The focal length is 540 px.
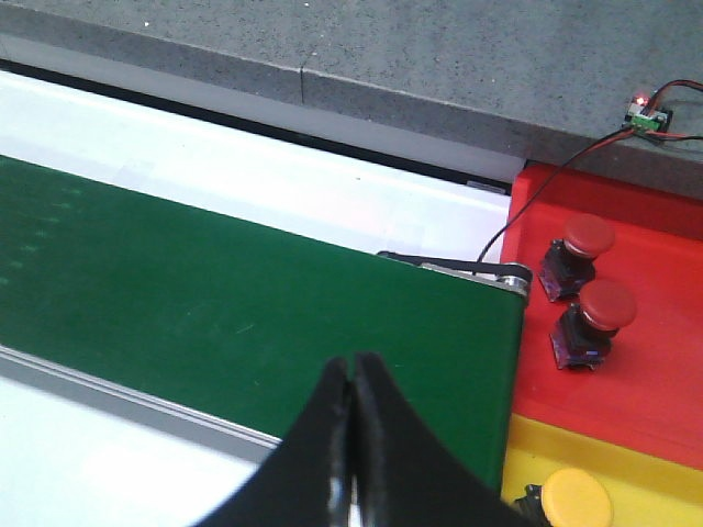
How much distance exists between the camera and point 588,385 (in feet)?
1.352

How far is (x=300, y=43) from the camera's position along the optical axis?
1.700 ft

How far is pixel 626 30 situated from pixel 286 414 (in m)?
0.511

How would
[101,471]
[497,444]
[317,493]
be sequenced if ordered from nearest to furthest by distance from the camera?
1. [317,493]
2. [497,444]
3. [101,471]

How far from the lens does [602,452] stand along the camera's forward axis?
362 millimetres

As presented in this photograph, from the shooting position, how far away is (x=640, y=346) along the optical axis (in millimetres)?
434

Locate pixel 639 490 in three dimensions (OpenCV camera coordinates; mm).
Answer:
(195, 160, 365)

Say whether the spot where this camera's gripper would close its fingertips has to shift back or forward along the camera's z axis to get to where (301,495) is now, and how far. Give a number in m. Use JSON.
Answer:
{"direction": "back", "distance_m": 0.051}

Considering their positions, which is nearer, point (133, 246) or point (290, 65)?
point (133, 246)

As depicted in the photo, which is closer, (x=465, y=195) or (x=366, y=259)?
(x=366, y=259)

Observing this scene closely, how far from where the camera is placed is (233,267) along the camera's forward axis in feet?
1.272

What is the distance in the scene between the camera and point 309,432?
0.082 m

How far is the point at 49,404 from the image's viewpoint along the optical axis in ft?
1.299

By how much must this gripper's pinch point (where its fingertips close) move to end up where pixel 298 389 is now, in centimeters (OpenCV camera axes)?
(-3.4, 5.4, 21.8)

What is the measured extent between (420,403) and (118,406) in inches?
8.39

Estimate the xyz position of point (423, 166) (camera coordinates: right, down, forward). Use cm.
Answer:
(7.7, -8.6, 55.1)

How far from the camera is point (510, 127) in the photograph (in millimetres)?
469

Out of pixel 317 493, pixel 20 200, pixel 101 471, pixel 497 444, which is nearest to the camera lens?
pixel 317 493

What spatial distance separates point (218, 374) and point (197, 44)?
327 millimetres

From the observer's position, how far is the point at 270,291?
14.83 inches

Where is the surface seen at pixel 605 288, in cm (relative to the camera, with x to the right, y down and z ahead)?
(17.8, 2.6, 37.7)

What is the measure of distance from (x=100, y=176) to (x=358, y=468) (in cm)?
51.8

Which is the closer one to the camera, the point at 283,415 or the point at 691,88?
the point at 283,415

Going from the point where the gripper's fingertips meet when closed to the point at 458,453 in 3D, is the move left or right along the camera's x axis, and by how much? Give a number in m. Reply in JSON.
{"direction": "right", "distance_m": 0.061}

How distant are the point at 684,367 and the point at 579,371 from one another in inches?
3.32

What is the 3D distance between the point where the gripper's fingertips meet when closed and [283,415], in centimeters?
22.3

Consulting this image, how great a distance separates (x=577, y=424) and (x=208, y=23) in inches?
18.72
